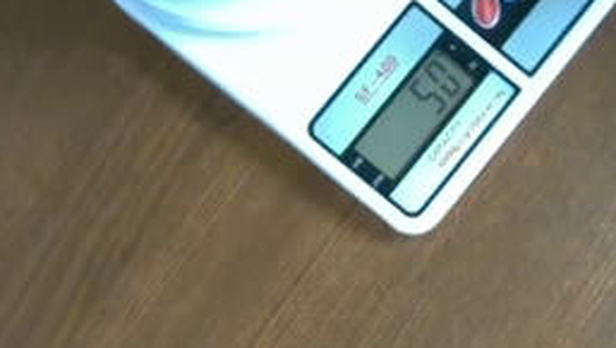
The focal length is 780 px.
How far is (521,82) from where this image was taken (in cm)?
30.6

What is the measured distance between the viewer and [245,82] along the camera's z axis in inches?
12.28

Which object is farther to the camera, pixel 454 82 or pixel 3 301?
pixel 3 301

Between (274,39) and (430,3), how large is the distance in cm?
6.3

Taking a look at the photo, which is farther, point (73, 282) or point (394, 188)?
point (73, 282)

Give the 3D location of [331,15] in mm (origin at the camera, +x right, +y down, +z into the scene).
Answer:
(10, -61, 312)

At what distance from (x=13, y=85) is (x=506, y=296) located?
0.225 metres

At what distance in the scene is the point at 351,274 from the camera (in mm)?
315

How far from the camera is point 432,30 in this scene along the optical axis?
31.0 cm

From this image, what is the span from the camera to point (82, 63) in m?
0.350

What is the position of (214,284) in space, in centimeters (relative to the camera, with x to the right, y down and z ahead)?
(-3.7, 4.5, 32.2)

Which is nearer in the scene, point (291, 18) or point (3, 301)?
point (291, 18)

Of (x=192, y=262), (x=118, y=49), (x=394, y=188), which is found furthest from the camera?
(x=118, y=49)

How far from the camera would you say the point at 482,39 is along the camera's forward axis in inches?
12.17

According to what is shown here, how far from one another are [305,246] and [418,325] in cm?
5.6

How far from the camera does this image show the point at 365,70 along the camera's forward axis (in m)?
0.309

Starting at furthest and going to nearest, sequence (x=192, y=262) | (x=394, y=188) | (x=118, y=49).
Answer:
(x=118, y=49) > (x=192, y=262) > (x=394, y=188)

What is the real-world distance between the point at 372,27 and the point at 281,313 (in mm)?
119

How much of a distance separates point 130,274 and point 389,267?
4.16 inches

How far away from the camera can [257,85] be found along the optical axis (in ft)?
1.021

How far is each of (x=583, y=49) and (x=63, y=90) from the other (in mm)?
219

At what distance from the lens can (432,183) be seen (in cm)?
30.2

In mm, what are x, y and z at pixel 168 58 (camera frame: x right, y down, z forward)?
(-57, -48, 345)
